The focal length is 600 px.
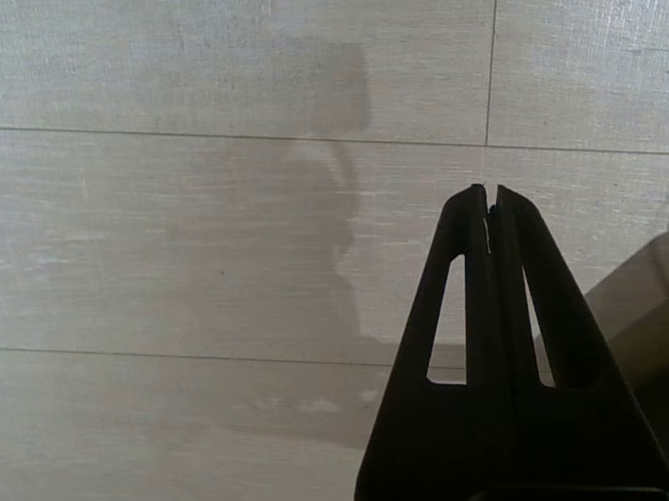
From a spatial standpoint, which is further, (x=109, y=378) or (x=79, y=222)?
(x=109, y=378)

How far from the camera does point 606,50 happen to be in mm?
384

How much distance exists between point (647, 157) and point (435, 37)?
17.8 cm

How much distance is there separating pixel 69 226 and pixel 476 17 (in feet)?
1.171

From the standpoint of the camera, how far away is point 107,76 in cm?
45.9

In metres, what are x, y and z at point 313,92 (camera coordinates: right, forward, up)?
(-0.014, 0.435, 0.114)

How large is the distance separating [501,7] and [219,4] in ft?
0.632

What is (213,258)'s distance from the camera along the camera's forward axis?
0.507 m

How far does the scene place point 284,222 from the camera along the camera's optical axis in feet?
1.581

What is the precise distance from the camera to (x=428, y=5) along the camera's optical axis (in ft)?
1.297

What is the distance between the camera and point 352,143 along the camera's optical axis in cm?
44.5

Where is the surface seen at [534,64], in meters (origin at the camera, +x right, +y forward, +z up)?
(0.139, 0.397, 0.130)

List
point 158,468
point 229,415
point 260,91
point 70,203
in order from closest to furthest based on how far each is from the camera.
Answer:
point 260,91 < point 70,203 < point 229,415 < point 158,468

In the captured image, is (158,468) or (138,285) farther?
(158,468)

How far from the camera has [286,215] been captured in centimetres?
47.9

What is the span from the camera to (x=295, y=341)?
20.74 inches

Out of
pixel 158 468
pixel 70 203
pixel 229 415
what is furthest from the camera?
pixel 158 468

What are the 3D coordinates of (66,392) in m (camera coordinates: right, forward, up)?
(-0.238, 0.594, -0.129)

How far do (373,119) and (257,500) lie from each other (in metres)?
0.396

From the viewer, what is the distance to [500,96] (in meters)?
0.411

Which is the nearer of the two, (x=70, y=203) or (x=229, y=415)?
(x=70, y=203)

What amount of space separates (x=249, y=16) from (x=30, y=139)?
0.650 feet

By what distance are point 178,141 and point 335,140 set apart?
118 millimetres
